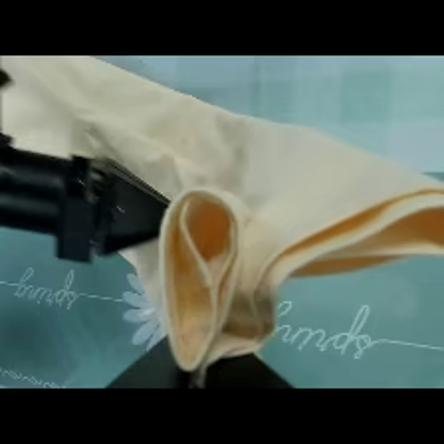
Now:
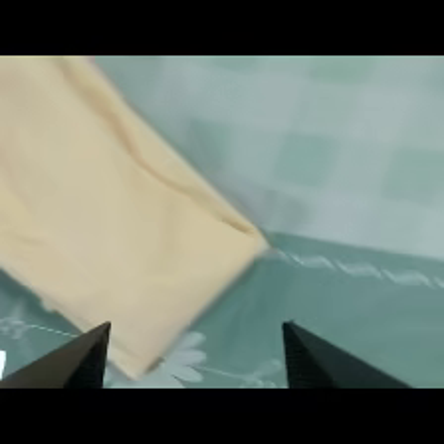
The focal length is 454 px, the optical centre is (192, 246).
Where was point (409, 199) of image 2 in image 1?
[375, 125]
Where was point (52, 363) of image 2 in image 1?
on the gripper
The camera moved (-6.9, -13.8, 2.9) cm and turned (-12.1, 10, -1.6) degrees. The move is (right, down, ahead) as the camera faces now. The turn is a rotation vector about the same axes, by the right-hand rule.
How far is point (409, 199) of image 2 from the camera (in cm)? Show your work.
In image 1: (375, 125)
Lens distortion: small
With the camera's turn undone = (375, 125) rotated by (12.1, -10, 1.6) degrees = (303, 29)
Parallax in y = 29 - 199 = -170 px
Pixels from centre = 29 - 246 = -217 px
Depth = (focal length × move down - pixels from centre × move ahead) / parallax = (454 × (-13.8) - (-217) × 2.9) / (-170) = (-6265.2 - (-629.3)) / (-170) = -5635.9 / (-170) = 33.2 cm
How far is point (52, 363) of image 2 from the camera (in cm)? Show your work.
In image 1: it moves with the camera, so can't triangulate
Depth by eye ≈ 14.7 cm
